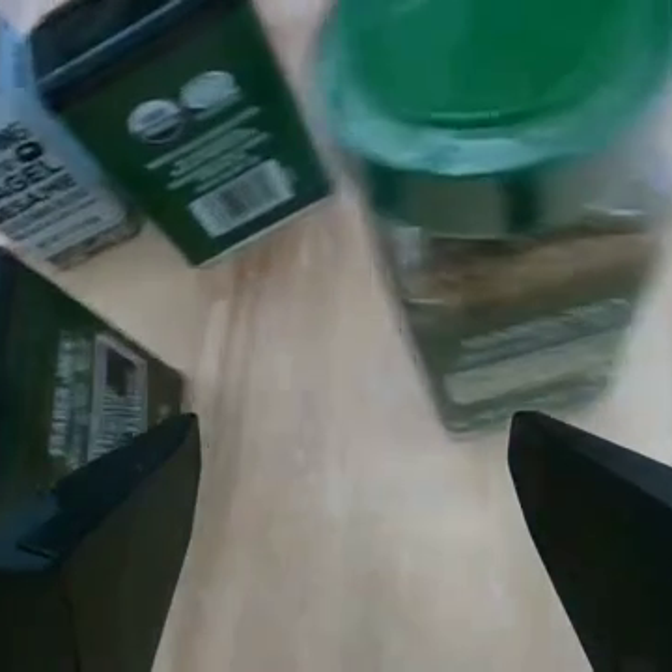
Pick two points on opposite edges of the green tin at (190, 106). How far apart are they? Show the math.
Real size ≈ 5.3 cm
Edge pixels: (96, 154), (276, 64)
Size in the image = √((276 − 96)² + (154 − 64)²) = 201 px
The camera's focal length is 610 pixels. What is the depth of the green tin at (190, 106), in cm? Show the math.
Depth = focal length × real size / size in the image = 610 × 5.3 / 201 = 16.1 cm
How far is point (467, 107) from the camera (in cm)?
7.5
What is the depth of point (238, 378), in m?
0.190
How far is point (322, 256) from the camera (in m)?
0.198
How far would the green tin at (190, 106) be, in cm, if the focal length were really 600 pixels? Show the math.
Depth = focal length × real size / size in the image = 600 × 5.3 / 201 = 15.8 cm
